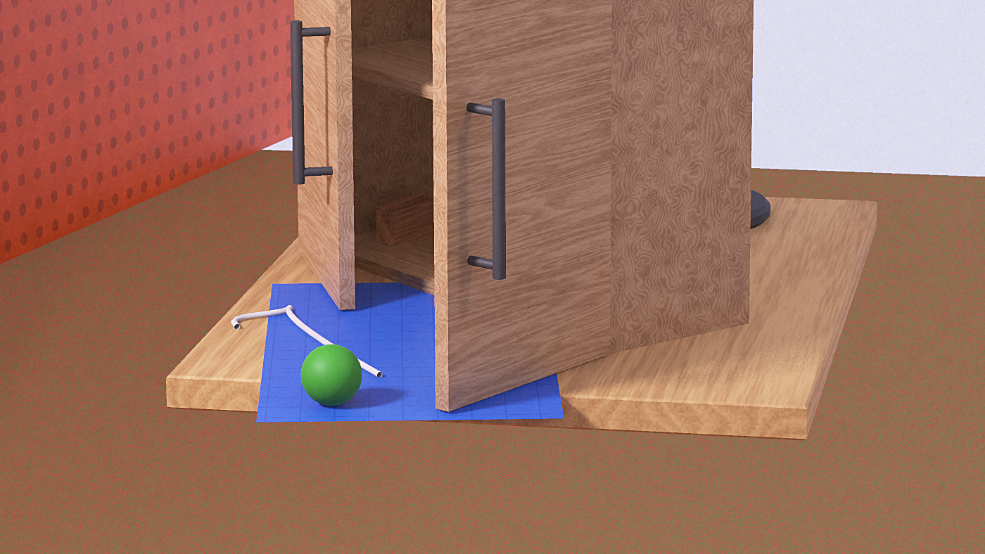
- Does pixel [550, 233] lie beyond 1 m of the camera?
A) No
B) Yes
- B
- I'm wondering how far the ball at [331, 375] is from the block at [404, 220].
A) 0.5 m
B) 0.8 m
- A
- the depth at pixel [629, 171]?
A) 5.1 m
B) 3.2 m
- B
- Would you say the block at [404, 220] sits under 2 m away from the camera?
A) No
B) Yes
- A
